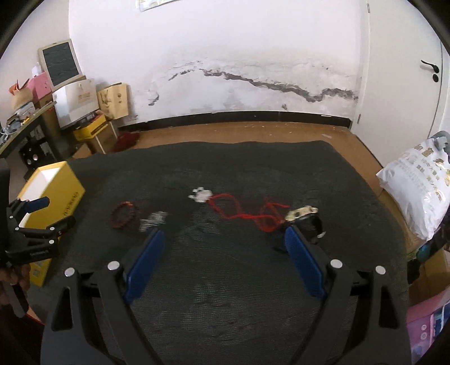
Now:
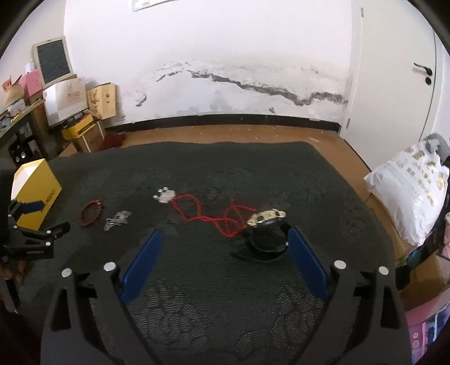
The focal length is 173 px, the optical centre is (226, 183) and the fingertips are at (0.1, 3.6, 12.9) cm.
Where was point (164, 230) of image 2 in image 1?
[204, 228]
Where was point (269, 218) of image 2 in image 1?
[305, 213]
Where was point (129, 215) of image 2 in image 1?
[166, 216]
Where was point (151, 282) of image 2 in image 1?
[196, 278]
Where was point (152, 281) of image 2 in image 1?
[196, 278]
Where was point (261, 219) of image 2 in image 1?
[298, 215]
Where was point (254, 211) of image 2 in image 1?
[288, 208]
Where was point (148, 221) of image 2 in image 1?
[187, 221]
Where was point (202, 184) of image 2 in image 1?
[234, 183]
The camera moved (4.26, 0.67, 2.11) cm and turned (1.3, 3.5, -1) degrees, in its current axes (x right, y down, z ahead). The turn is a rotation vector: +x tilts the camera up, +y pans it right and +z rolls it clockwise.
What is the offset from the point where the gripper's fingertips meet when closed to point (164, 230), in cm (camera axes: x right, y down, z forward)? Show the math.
Match in image 1: (204, 228)
Lens distortion: too large to triangulate
Depth ≈ 24.9 cm
Right of the camera ≈ -9.6 cm
Down from the camera ≈ 7.3 cm
Offset = (right, down, depth) - fingertips = (-9.6, 7.3, 24.9) - (0.1, 3.6, 12.9) = (-9.7, 3.7, 12.0) cm
Would the fingertips close on that exact spot? no
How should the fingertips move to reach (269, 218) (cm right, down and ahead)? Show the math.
Match in image 1: (305, 213)
Lens distortion: too large to triangulate
Depth ≈ 21.0 cm
Right of the camera ≈ 5.5 cm
Down from the camera ≈ 4.4 cm
Offset = (right, down, depth) - fingertips = (5.5, 4.4, 21.0) - (0.1, 3.6, 12.9) = (5.4, 0.8, 8.1) cm
Would the fingertips close on that exact spot? no
